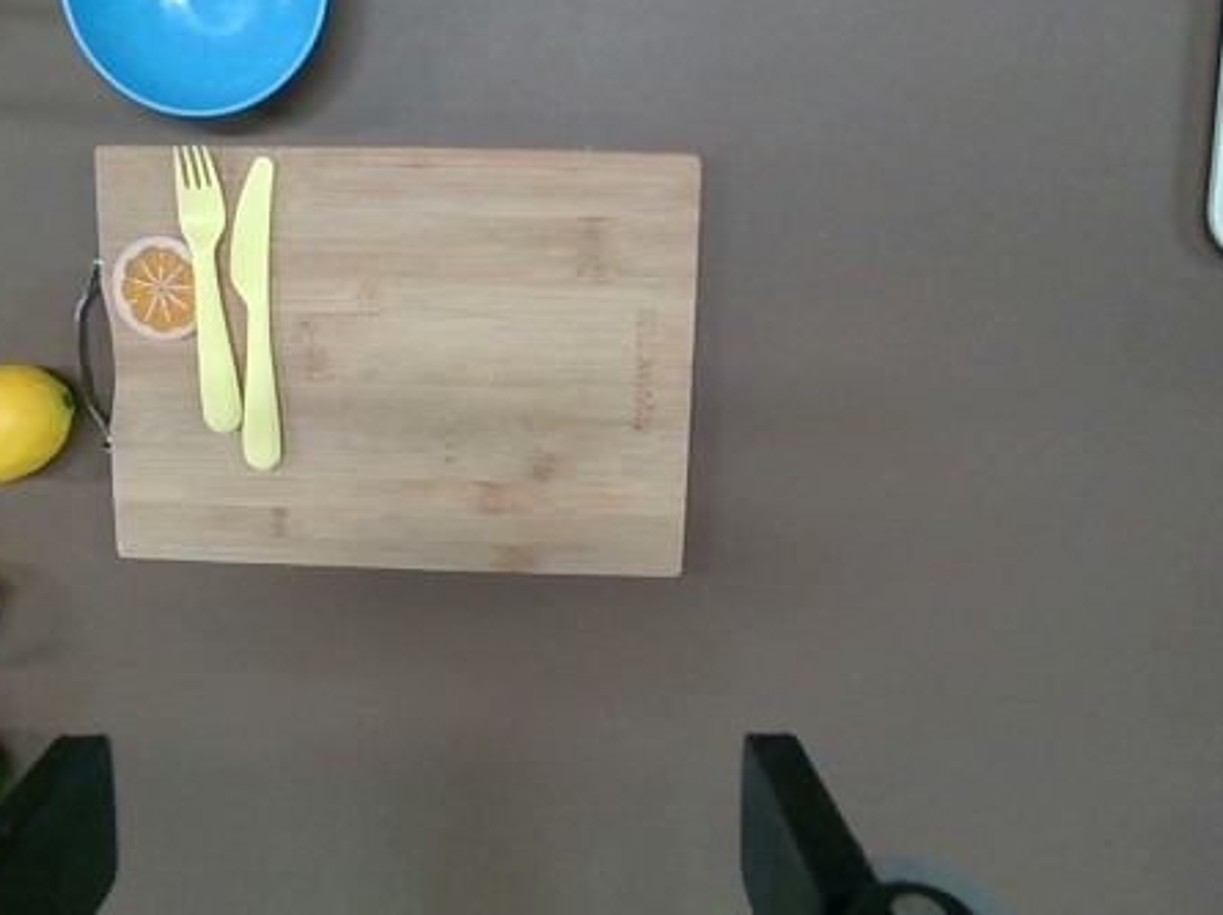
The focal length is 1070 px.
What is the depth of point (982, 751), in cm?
63.0
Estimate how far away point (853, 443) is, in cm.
60.0
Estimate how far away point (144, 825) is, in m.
0.66
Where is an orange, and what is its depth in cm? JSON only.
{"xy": [149, 276], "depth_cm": 58.2}
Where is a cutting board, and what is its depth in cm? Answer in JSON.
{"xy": [485, 309], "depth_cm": 58.1}
